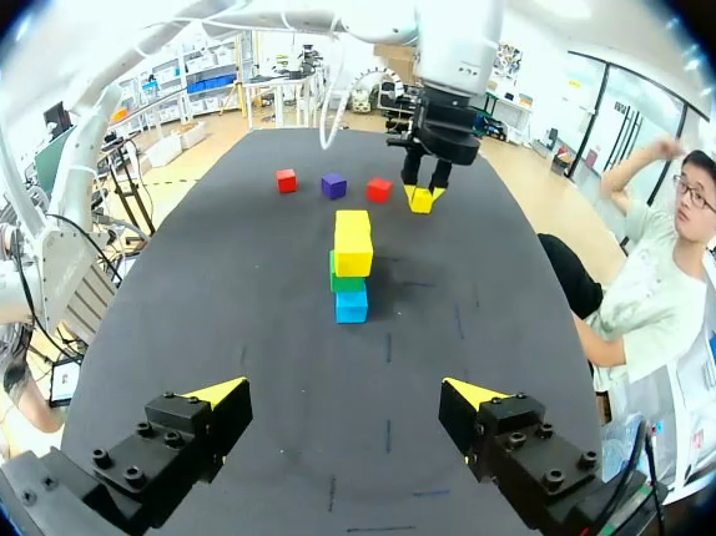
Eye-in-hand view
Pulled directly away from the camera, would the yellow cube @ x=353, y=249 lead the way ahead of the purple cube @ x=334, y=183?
no
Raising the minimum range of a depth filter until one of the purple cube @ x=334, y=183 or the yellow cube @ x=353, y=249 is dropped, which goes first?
the yellow cube
